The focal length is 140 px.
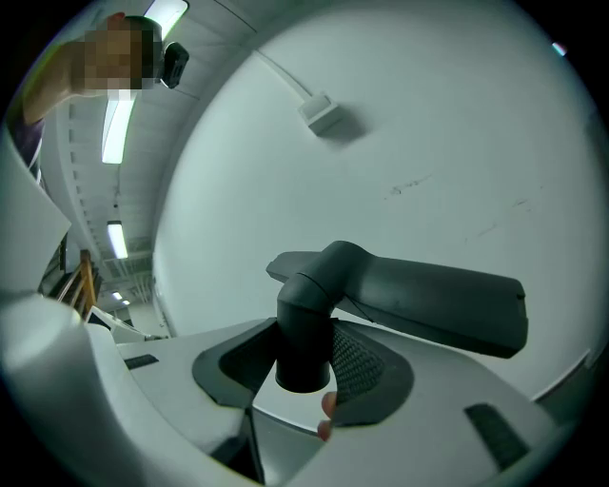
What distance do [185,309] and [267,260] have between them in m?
1.383

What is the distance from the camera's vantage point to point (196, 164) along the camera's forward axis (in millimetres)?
667

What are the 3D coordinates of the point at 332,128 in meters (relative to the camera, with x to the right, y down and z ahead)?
(0.070, -0.291, 0.296)

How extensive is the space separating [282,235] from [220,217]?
13.71 inches

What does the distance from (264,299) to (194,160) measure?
91.9 cm

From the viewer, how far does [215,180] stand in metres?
0.561

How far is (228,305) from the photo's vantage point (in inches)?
24.11

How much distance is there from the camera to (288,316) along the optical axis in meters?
0.094

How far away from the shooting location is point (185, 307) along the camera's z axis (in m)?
1.093

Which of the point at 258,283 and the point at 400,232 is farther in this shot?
the point at 258,283

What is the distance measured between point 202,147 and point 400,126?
0.939m

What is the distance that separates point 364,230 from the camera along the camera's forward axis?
0.972 feet

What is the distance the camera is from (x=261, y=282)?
47.4 centimetres

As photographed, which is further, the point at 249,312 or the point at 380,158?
the point at 249,312

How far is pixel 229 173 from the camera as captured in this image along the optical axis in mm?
503

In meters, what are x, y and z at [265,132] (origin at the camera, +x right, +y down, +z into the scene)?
(-0.127, -0.375, 0.395)
